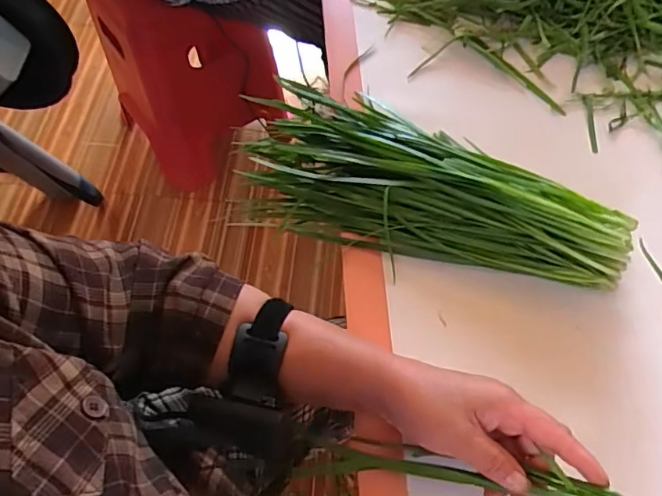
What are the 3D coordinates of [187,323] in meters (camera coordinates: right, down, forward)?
(-0.098, 0.051, 0.355)

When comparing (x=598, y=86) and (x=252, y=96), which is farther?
(x=252, y=96)

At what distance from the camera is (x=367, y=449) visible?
37.2 cm

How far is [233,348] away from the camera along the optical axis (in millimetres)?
360

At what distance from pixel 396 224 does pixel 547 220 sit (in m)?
0.12

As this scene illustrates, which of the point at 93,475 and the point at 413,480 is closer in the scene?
the point at 93,475

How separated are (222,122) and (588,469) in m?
1.03

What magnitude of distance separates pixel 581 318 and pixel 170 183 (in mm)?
1104

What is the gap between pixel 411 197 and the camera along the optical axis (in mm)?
442

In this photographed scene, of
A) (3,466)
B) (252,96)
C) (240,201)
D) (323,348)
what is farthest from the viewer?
(240,201)

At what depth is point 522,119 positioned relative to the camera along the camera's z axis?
0.52 metres

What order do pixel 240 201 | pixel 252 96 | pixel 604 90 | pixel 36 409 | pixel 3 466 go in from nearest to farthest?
pixel 3 466 < pixel 36 409 < pixel 604 90 < pixel 252 96 < pixel 240 201

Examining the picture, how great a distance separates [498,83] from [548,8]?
0.349 ft

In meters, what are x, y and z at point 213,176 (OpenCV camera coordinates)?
(-0.289, -0.175, 1.280)

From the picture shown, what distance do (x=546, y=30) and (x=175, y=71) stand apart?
2.611 ft

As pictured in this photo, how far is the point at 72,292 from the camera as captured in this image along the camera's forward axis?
1.023 ft

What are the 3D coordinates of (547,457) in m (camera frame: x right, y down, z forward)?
(0.137, 0.133, 0.330)

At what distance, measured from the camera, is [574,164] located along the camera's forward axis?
19.39 inches

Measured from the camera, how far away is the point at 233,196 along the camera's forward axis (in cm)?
129.1

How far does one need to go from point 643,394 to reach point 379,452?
208 millimetres

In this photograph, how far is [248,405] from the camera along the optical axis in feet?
1.19

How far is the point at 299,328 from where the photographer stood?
0.37 meters

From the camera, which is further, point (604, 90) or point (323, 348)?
point (604, 90)
